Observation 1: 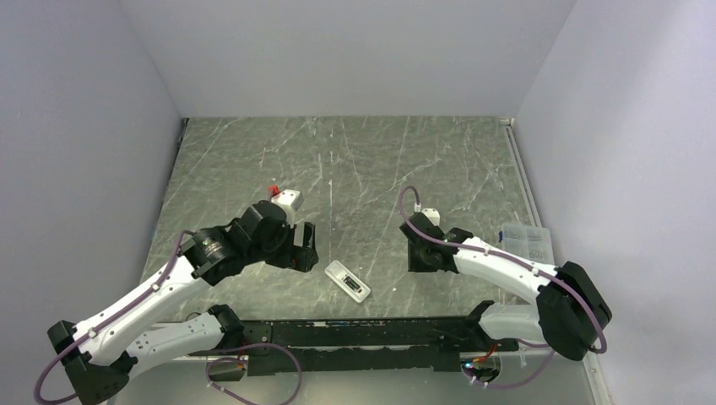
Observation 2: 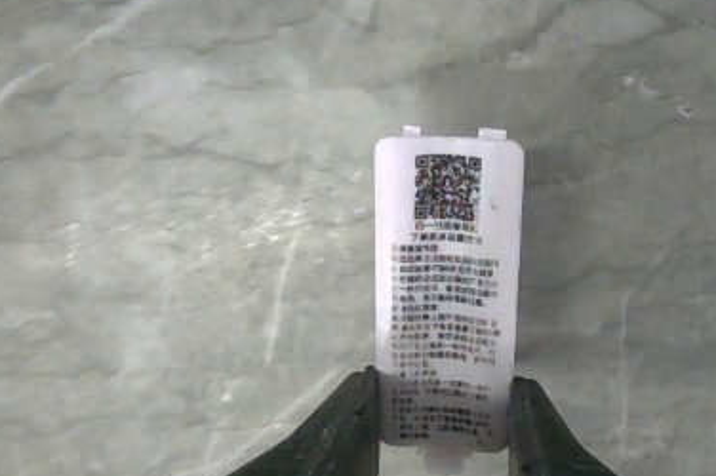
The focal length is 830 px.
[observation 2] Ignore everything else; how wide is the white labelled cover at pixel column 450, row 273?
24 millimeters
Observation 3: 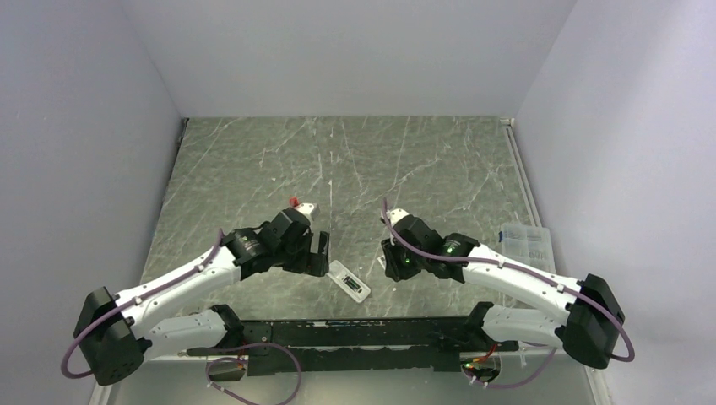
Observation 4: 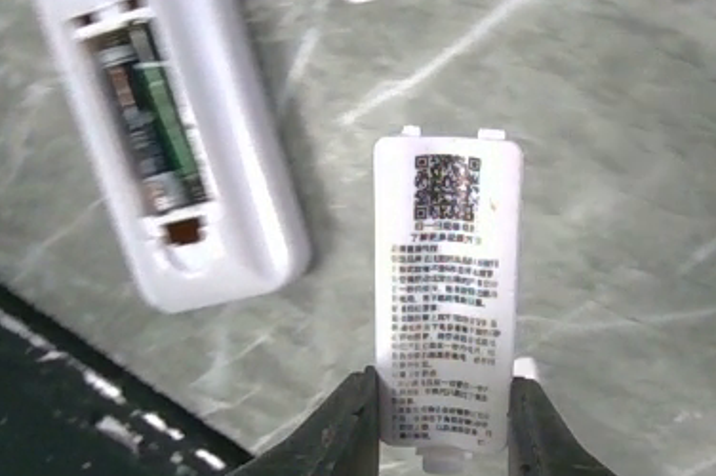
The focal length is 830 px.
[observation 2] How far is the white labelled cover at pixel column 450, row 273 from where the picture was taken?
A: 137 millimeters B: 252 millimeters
A
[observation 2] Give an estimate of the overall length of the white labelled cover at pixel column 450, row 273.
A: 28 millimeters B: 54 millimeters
B
